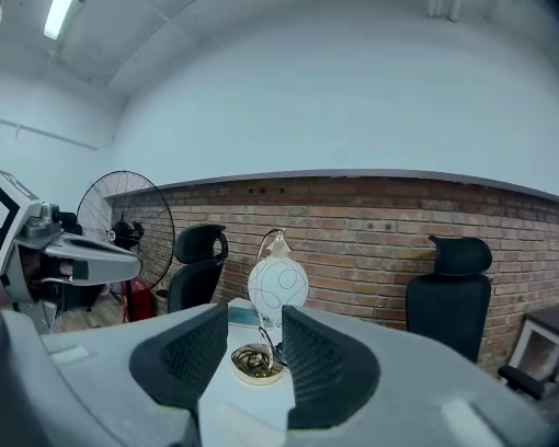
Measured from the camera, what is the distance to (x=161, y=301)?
3.780ft

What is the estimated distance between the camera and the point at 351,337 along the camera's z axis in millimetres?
66

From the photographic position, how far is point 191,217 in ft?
3.595

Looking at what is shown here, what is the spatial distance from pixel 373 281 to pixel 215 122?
1.258m

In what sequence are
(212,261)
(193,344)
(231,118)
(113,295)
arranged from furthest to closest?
(113,295), (231,118), (212,261), (193,344)

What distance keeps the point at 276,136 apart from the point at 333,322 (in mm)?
845

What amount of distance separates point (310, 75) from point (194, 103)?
864 millimetres

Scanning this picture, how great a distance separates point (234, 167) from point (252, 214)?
283 millimetres

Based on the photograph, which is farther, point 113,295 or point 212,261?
point 113,295

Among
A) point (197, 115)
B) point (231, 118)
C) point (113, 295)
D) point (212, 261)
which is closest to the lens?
point (212, 261)

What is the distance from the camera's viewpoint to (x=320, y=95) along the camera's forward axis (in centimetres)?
71.4

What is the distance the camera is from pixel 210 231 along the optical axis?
0.651 metres

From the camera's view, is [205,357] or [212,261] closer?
[205,357]

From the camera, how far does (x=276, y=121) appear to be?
77.7 cm

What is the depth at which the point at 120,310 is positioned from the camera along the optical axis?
51.62 inches

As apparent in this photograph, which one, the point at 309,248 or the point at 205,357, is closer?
the point at 205,357

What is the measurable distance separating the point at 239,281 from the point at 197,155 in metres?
0.833

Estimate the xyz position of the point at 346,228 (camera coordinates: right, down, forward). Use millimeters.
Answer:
(324, 23, 779)

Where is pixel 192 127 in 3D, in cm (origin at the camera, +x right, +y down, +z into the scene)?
(-59.8, -68.5, 98.1)

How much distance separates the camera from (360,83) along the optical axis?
2.143 feet

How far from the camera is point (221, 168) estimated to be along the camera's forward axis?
0.866 meters

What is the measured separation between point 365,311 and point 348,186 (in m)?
0.612

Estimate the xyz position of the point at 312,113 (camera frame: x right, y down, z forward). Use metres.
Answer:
(0.171, -0.531, 0.722)
